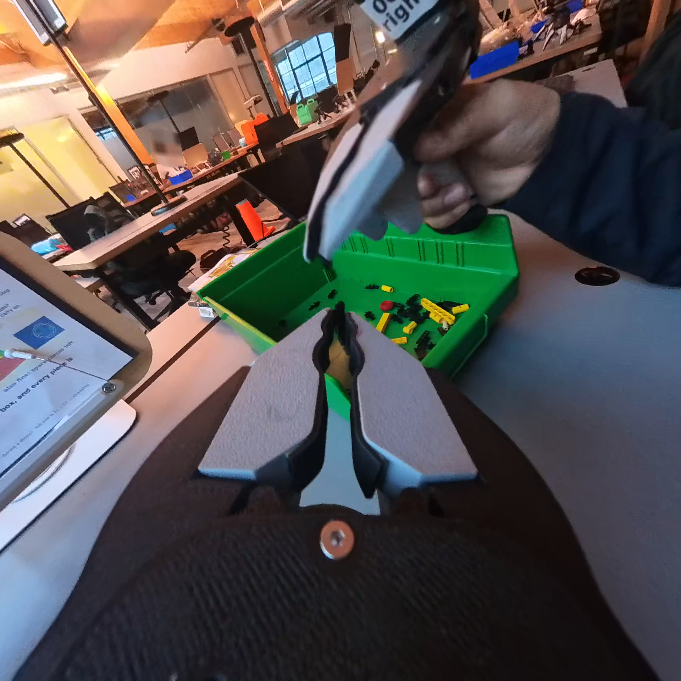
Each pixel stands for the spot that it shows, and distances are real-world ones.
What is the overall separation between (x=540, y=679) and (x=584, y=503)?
18.8 centimetres

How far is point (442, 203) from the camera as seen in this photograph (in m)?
0.222

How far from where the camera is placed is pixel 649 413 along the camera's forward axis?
0.194 m

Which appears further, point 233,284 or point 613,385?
point 233,284

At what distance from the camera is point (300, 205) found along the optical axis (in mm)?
781

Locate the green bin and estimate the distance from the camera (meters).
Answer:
(424,254), 0.324 meters

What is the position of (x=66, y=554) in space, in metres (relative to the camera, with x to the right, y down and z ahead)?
(-0.251, 0.197, 0.262)

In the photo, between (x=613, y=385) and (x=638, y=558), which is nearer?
(x=638, y=558)

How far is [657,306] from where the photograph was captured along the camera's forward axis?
0.249 m

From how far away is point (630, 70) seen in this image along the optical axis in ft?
7.893

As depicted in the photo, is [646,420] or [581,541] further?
[646,420]

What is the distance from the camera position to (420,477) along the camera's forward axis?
64 mm

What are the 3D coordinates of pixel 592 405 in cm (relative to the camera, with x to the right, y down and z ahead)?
(18.4, 4.7, 20.9)

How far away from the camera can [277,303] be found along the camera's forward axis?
1.416 feet

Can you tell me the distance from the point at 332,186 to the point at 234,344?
0.324 m

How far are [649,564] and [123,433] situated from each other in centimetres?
48.3

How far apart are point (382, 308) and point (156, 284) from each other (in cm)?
214.6

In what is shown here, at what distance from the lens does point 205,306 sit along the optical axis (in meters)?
0.494
